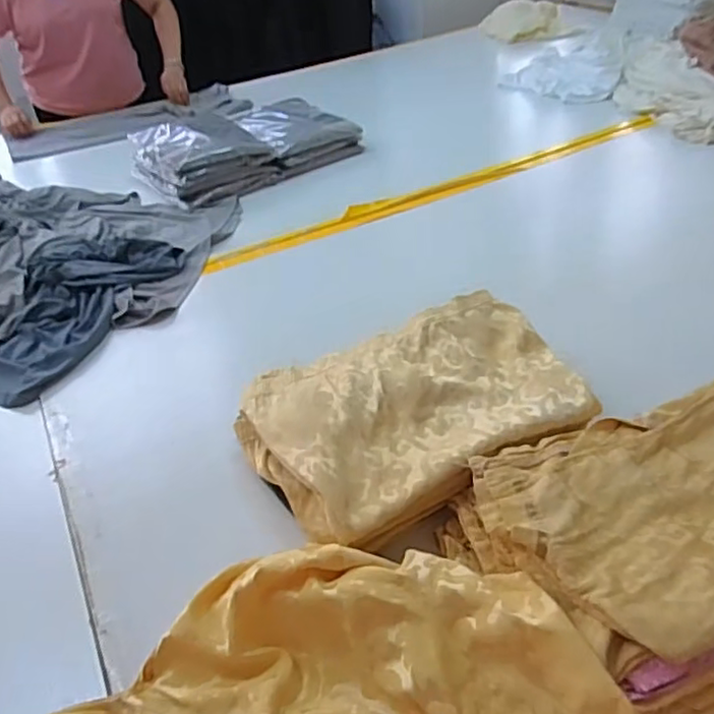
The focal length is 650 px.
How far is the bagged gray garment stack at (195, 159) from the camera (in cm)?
161.8
